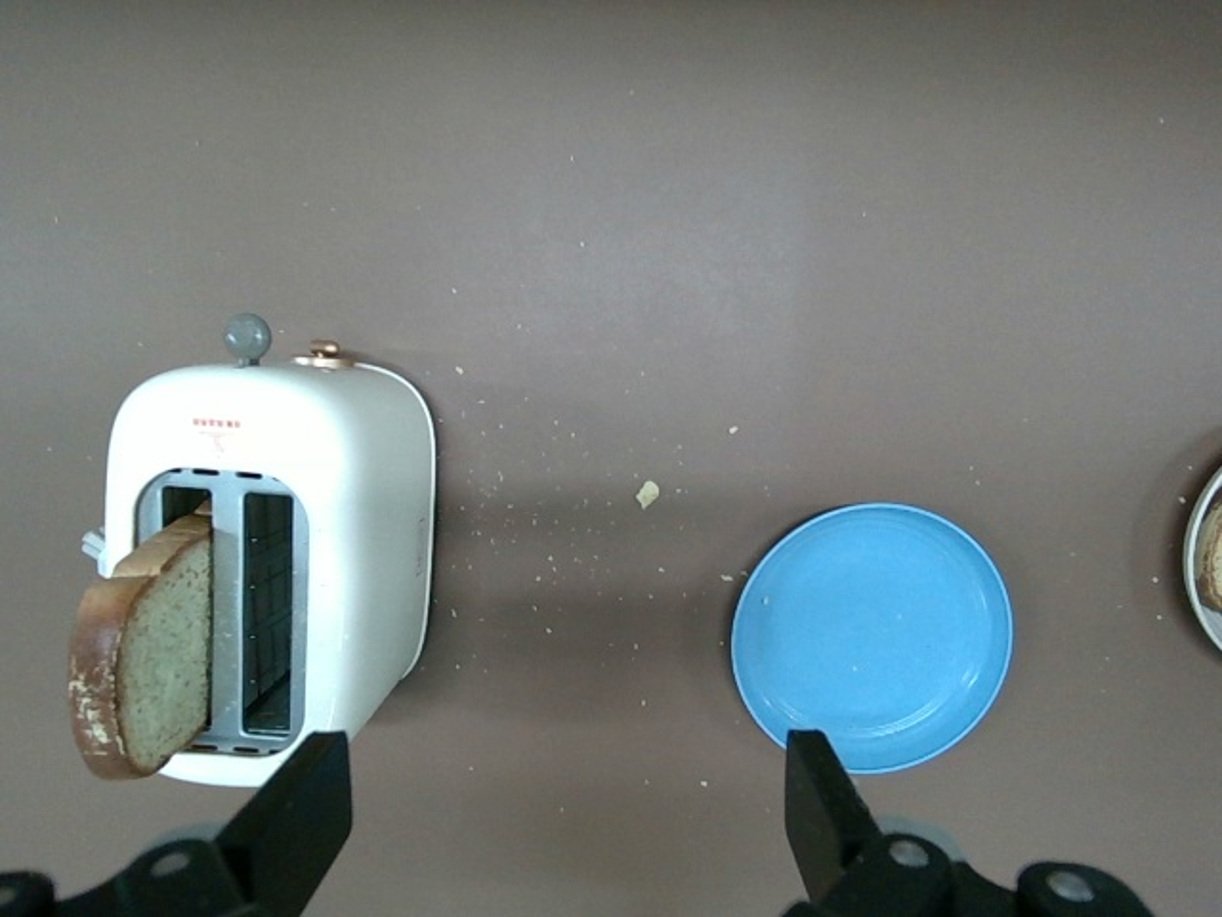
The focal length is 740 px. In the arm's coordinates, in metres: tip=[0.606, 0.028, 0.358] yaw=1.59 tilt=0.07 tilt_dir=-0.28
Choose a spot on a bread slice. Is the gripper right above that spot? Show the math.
Bread slice: at (142, 639)
Going straight down, the gripper lands at: (613, 475)
Error right in the image ≈ -0.202 m
Error up in the image ≈ -0.033 m
Image right, in the arm's axes = (cos(yaw), sin(yaw)) = (cos(1.59), sin(1.59)) = (-0.019, 1.000)
Image up, in the arm's axes = (-sin(yaw), cos(yaw)) = (-1.000, -0.019)
Move = error right × image right + error up × image up = -0.202 × (-0.019, 1.000) + (-0.033) × (-1.000, -0.019) = (0.037, -0.201) m
Target = tip + move = (0.606, 0.028) + (0.037, -0.201) = (0.643, -0.173) m
Distance to move = √(0.037² + (-0.201)²) = 0.204 m
Lined up (within 0.02 m)? 0.204 ≥ 0.02, so no
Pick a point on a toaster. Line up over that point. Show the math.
Toaster: at (308, 449)
Going straight down, the gripper lands at: (613, 475)
Error right in the image ≈ -0.145 m
Error up in the image ≈ 0.043 m
Image right, in the arm's axes = (cos(yaw), sin(yaw)) = (cos(1.59), sin(1.59)) = (-0.019, 1.000)
Image up, in the arm's axes = (-sin(yaw), cos(yaw)) = (-1.000, -0.019)
Move = error right × image right + error up × image up = -0.145 × (-0.019, 1.000) + 0.043 × (-1.000, -0.019) = (-0.040, -0.146) m
Target = tip + move = (0.606, 0.028) + (-0.040, -0.146) = (0.566, -0.118) m
Distance to move = √((-0.040)² + (-0.146)²) = 0.151 m
Already lined up (within 0.02 m)? 0.151 ≥ 0.02, so no
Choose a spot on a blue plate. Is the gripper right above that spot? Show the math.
Blue plate: at (871, 639)
Going straight down, the gripper lands at: (613, 475)
Error right in the image ≈ 0.185 m
Error up in the image ≈ -0.122 m
Image right, in the arm's axes = (cos(yaw), sin(yaw)) = (cos(1.59), sin(1.59)) = (-0.019, 1.000)
Image up, in the arm's axes = (-sin(yaw), cos(yaw)) = (-1.000, -0.019)
Move = error right × image right + error up × image up = 0.185 × (-0.019, 1.000) + (-0.122) × (-1.000, -0.019) = (0.118, 0.187) m
Target = tip + move = (0.606, 0.028) + (0.118, 0.187) = (0.724, 0.215) m
Distance to move = √(0.118² + 0.187²) = 0.221 m
Lined up (within 0.02 m)? 0.221 ≥ 0.02, so no
